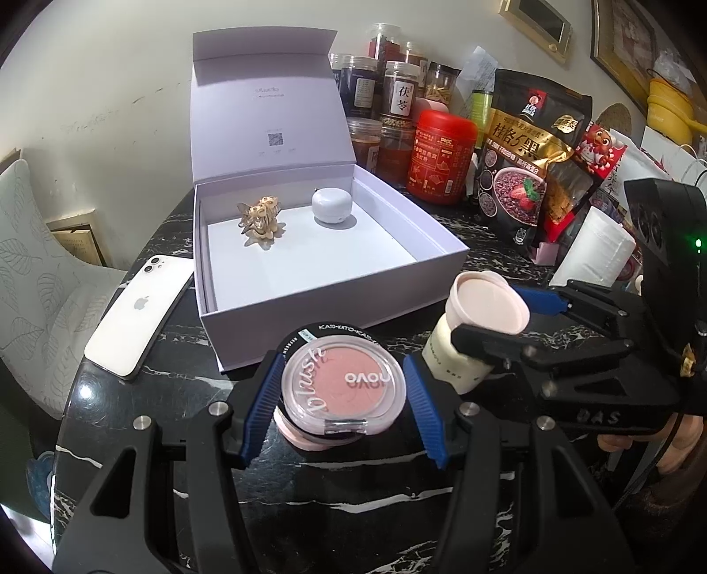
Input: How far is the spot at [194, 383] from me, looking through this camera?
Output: 16.5cm
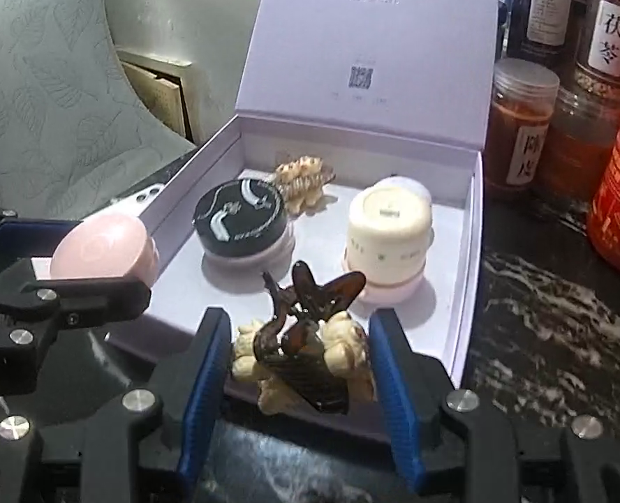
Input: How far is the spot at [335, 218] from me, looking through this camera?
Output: 35.3cm
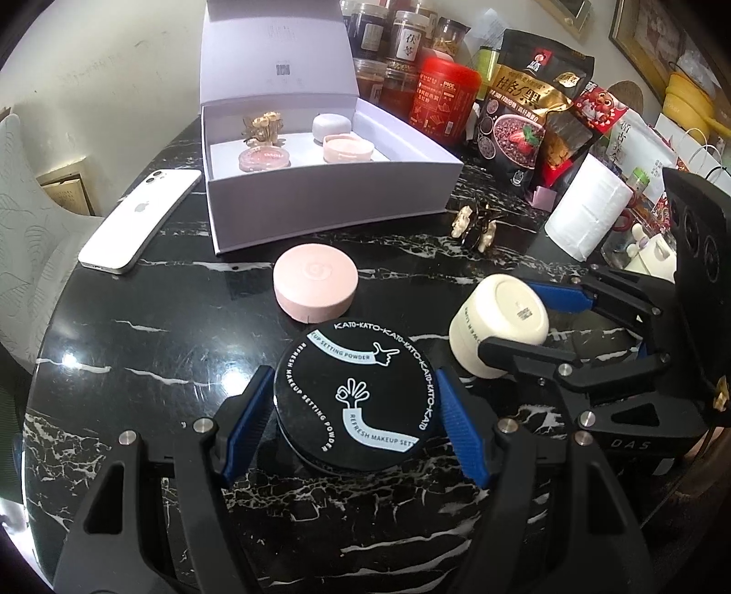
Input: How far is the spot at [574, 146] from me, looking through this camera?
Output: 26.9cm
